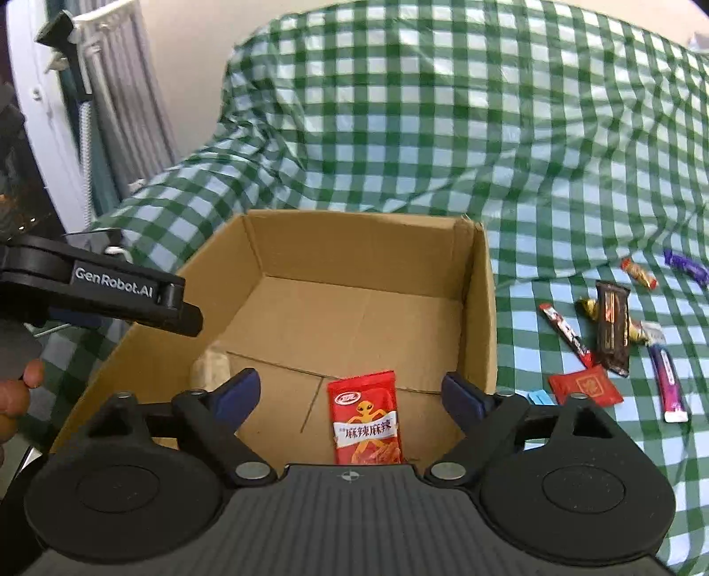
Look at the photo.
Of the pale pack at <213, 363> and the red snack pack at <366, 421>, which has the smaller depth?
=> The red snack pack
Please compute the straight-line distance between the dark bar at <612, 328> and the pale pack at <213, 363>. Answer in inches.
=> 17.3 in
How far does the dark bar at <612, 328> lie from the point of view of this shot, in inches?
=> 11.8 in
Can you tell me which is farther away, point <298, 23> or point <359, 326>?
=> Point <298, 23>
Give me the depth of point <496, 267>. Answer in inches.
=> 17.3 in
